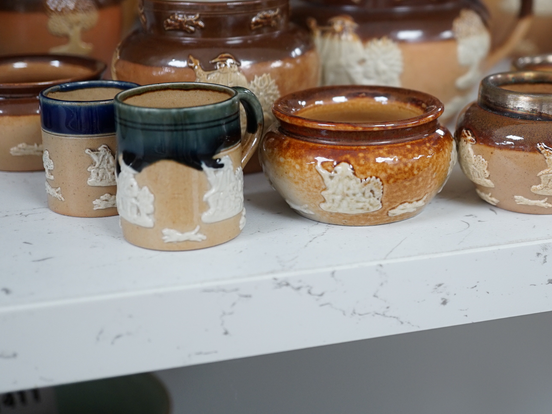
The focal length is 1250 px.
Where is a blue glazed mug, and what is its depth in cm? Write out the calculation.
Position in the image: (80, 146)
Edges: (80, 215), (81, 82)
Size in the image = sqrt((81 - 80)**2 + (215 - 82)**2) = 133 px
Real size ~ 6.5 cm
Depth = focal length * real size / size in the image = 1250 * 6.5 / 133 = 61.1 cm
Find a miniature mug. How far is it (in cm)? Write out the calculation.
Position in the image: (183, 163)
Edges: (168, 249), (196, 82)
Size in the image = sqrt((196 - 168)**2 + (249 - 82)**2) = 169 px
Real size ~ 7.8 cm
Depth = focal length * real size / size in the image = 1250 * 7.8 / 169 = 57.7 cm
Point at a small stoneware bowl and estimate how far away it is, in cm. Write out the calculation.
Position in the image: (357, 152)
Edges: (260, 154), (454, 154)
Size in the image = 454 - 260 = 194 px
Real size ~ 9.4 cm
Depth = focal length * real size / size in the image = 1250 * 9.4 / 194 = 60.6 cm
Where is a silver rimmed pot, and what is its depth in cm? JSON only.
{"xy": [539, 141], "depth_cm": 61.0}
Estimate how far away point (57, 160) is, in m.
0.613
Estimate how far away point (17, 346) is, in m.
0.550
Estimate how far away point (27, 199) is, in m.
0.650
